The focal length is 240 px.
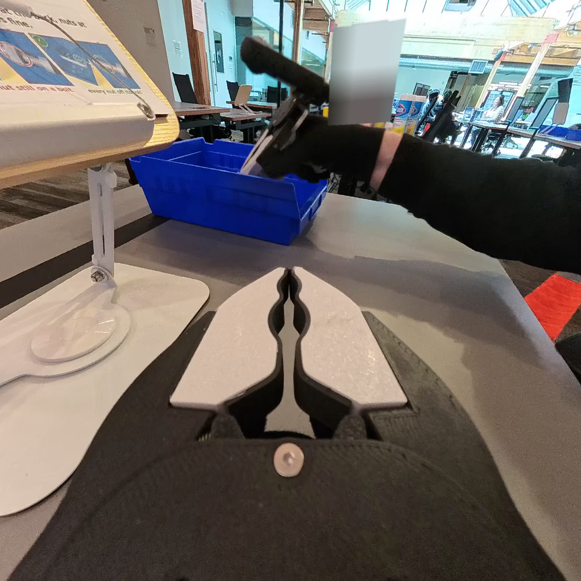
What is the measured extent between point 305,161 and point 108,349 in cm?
34.2

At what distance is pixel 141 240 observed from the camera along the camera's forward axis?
1.235 feet

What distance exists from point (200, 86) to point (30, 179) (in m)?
4.66

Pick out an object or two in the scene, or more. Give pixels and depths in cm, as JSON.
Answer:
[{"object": "blue bin", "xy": [220, 192], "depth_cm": 36.9}, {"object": "tilted instruction board", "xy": [63, 78], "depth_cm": 16.4}, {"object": "black sleeve", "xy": [487, 204], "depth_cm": 29.3}, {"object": "grey table", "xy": [393, 251], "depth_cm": 41.4}]

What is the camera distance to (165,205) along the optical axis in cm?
42.4

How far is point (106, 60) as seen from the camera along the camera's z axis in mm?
199

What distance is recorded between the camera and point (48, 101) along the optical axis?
0.15 metres

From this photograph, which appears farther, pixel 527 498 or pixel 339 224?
pixel 339 224

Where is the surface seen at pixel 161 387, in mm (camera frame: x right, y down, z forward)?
(-35, 26, 67)

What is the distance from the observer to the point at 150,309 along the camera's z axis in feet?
0.87

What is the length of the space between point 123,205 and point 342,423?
1.858 feet

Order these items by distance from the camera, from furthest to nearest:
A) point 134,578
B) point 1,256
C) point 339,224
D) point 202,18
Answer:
point 202,18 > point 339,224 > point 1,256 > point 134,578

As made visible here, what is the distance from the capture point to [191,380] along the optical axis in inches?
2.70

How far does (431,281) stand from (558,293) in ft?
4.00

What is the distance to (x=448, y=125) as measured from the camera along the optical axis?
423.9 cm

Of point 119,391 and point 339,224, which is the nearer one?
point 119,391

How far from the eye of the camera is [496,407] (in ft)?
0.69

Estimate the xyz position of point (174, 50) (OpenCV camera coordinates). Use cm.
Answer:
(-219.1, -454.0, 461.4)
